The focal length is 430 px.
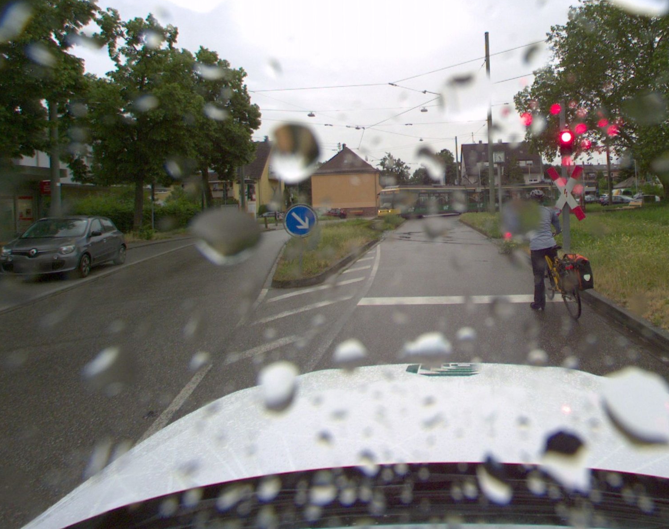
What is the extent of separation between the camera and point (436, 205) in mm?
43683

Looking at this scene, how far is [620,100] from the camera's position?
25644mm

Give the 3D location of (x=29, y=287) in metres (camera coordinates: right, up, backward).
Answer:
(-6.70, -0.35, -12.06)

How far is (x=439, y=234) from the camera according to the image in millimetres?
18979

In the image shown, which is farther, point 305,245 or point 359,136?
point 305,245

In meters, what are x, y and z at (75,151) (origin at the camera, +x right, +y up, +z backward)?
(-12.53, 5.87, -24.87)

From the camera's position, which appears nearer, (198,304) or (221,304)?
(198,304)

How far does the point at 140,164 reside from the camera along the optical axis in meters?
24.1

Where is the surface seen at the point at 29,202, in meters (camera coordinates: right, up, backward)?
(-15.43, 3.54, -27.05)

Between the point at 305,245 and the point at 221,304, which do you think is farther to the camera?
the point at 305,245

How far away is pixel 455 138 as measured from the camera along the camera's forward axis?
65.0m

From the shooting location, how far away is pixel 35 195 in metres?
27.0

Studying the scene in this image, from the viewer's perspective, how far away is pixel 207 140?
2867cm

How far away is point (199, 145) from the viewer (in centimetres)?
2792

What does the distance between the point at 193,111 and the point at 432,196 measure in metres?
26.1

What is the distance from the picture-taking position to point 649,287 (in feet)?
18.5

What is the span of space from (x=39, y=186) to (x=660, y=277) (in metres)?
29.5

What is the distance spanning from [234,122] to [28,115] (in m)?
14.2

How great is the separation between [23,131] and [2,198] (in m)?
9.06

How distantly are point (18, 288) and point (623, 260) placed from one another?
510 inches

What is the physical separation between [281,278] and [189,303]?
1.68 m

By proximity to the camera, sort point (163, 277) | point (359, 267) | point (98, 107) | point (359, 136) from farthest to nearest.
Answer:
point (98, 107)
point (163, 277)
point (359, 267)
point (359, 136)

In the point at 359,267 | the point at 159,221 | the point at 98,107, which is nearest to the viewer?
the point at 359,267
